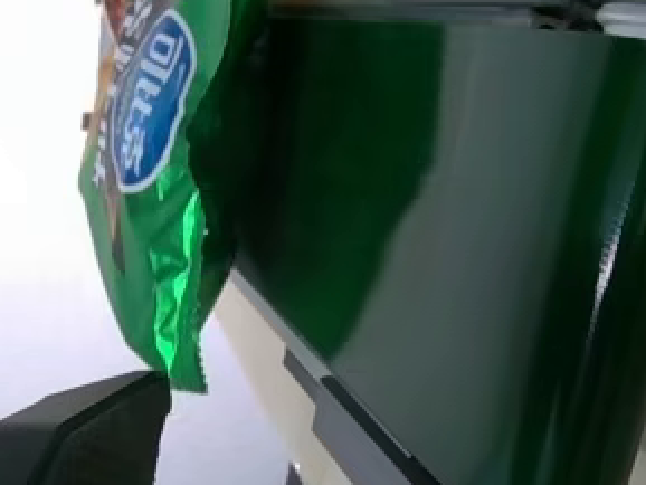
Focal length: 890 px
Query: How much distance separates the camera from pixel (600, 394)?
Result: 11.5 cm.
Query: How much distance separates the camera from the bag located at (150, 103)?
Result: 21.5 cm.
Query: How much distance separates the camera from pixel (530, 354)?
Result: 11.9 cm.
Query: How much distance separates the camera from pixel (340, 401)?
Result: 18.5 cm.
